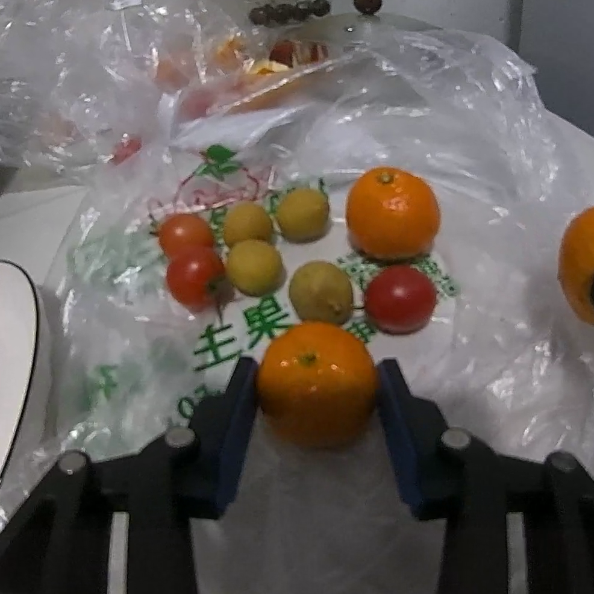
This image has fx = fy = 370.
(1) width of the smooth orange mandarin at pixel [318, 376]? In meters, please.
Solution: About 0.036 m.
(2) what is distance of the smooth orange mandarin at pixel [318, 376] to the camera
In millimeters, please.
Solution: About 103 mm.
